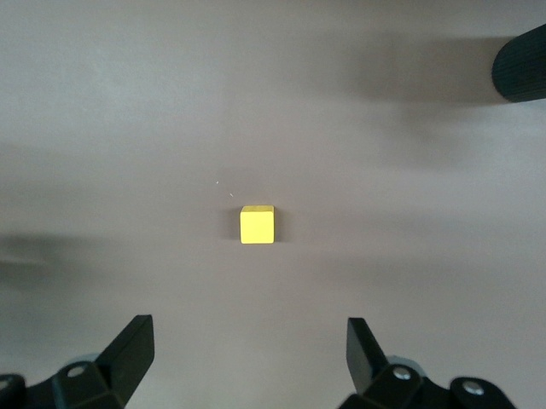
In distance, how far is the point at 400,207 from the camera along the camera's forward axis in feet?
1.77

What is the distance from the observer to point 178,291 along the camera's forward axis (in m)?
0.58

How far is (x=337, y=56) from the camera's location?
49.6 centimetres

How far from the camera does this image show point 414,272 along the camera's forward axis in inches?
22.18

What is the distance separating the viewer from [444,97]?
19.90 inches

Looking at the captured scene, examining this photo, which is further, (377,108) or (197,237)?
(197,237)

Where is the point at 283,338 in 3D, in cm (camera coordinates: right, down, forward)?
(1.5, 23.9, 59.2)

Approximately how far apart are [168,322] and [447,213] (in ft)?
1.70

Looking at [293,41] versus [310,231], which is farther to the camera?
[310,231]

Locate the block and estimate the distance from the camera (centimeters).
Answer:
(257,223), 49.6 centimeters

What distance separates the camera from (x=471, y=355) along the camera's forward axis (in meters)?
0.59

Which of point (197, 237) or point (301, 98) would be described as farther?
point (197, 237)

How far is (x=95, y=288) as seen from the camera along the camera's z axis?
1.892 ft

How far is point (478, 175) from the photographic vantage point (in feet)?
1.74

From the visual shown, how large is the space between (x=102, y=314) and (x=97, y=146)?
0.981ft

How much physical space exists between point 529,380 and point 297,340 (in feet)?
1.42

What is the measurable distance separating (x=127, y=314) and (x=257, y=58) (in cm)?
48.9

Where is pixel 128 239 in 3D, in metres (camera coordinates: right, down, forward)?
(-0.249, 0.056, 0.557)
